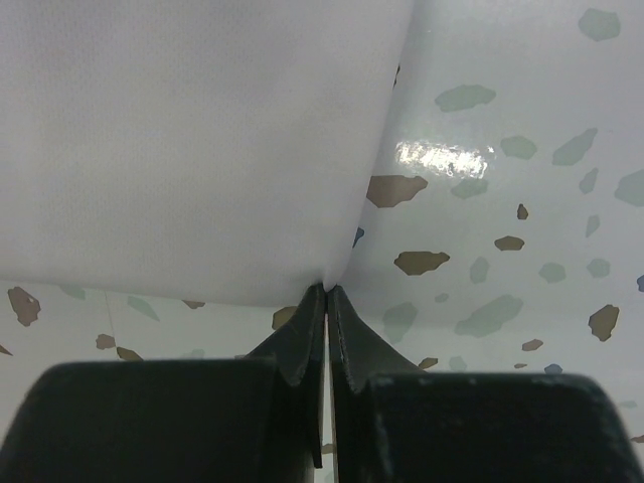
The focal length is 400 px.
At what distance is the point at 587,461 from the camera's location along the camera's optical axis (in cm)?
2.9

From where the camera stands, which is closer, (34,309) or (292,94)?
(292,94)

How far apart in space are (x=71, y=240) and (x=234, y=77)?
84 mm

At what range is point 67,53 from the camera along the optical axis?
0.108m

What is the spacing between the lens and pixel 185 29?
0.342 feet

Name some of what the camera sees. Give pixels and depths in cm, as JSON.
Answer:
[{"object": "cloth", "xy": [191, 152], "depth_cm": 12.3}]

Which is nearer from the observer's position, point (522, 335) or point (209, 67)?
point (209, 67)

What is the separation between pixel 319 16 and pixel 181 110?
1.89 inches

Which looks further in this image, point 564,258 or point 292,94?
point 564,258

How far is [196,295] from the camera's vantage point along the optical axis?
0.153 m

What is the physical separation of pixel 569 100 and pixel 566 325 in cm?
9.0

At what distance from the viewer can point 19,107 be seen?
0.115 metres

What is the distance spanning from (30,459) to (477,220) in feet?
0.427

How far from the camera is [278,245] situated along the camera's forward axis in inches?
5.56

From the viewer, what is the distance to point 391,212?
0.133 metres

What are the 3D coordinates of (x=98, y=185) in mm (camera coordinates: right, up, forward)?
(-76, 20, 129)

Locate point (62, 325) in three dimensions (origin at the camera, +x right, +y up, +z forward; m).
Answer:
(-0.112, -0.033, 0.164)

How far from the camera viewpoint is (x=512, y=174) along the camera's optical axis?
0.126 meters
